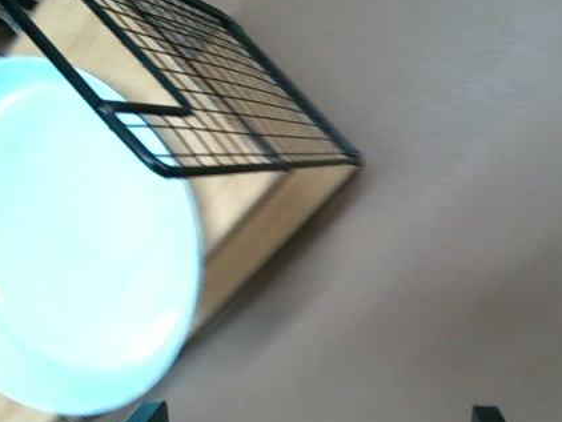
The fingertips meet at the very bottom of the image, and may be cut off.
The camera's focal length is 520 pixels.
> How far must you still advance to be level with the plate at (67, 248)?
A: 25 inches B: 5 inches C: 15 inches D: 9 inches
B
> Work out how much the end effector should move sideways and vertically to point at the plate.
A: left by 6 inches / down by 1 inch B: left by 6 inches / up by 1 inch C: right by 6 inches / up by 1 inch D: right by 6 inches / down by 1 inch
B
